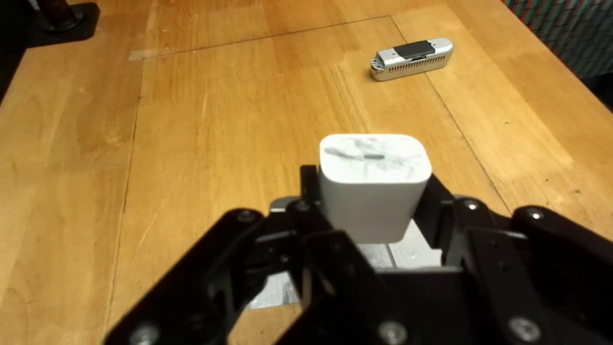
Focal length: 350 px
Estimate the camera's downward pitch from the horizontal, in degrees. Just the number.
54
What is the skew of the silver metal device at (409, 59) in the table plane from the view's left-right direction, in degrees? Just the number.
14
